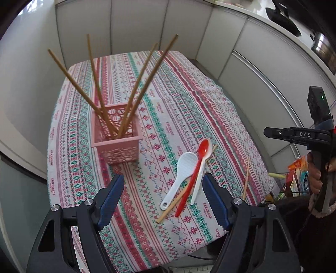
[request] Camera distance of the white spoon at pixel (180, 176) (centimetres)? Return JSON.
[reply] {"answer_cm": 26.5}
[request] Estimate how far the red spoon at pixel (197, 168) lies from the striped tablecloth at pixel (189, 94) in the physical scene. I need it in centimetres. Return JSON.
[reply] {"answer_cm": 25.1}
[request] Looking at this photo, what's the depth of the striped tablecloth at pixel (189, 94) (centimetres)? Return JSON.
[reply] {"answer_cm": 40.4}
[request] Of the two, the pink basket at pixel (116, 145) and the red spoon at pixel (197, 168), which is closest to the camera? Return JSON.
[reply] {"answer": "pink basket"}
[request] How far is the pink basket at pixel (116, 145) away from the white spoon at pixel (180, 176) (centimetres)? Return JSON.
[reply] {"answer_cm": 15.0}
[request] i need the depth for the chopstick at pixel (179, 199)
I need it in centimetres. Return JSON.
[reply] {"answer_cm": 24.2}
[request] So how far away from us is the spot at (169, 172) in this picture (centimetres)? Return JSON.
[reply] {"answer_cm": 27.2}
